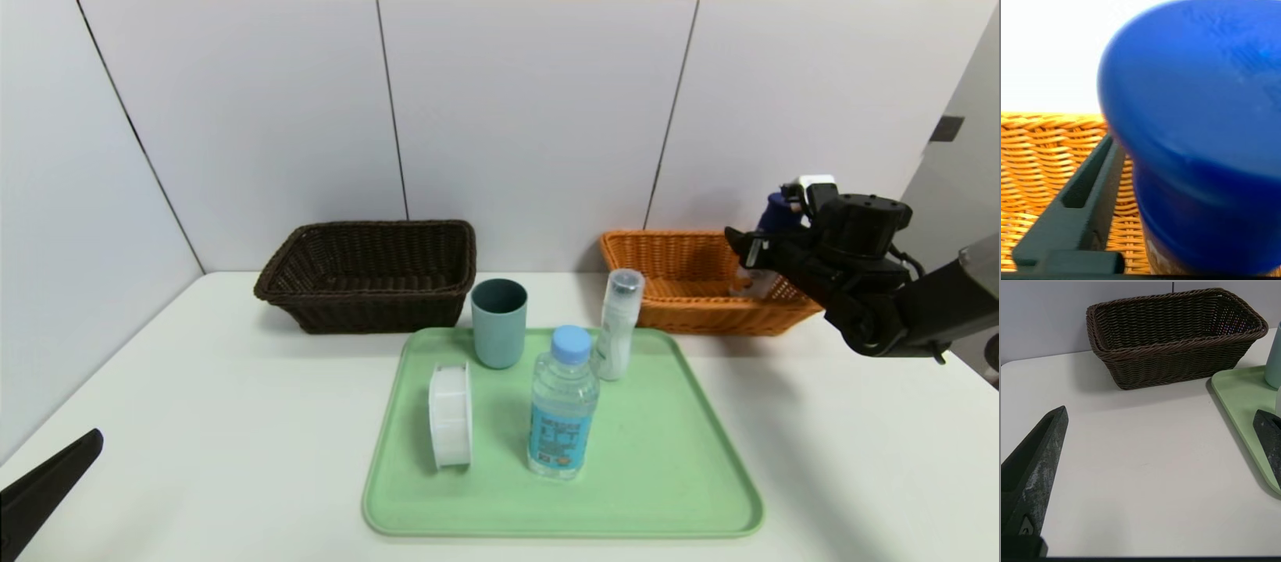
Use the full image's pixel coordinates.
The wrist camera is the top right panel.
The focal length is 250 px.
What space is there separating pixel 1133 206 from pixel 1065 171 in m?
0.06

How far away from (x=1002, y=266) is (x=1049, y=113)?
116mm

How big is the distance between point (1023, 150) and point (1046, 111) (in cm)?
3.3

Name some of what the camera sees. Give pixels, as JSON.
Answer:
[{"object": "navy-capped bottle", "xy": [1256, 128]}]

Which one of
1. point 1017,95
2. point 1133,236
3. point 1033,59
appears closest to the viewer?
point 1033,59

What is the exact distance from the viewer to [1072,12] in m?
0.14

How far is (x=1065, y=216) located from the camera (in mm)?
83

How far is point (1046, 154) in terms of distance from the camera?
0.20 meters

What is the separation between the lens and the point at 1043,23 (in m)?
0.14

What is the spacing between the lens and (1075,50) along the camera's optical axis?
0.15m

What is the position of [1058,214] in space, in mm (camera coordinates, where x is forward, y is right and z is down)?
(84, -25, 23)

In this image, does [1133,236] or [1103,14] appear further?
[1133,236]

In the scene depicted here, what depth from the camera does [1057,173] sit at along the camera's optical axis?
206 millimetres

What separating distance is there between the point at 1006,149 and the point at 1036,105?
0.131 feet

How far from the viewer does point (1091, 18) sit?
137 mm

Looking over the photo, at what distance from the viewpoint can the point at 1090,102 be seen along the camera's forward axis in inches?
7.12

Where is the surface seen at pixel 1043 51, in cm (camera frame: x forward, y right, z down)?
(15.4, -5.4, -5.0)

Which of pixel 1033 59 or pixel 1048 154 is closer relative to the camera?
pixel 1033 59
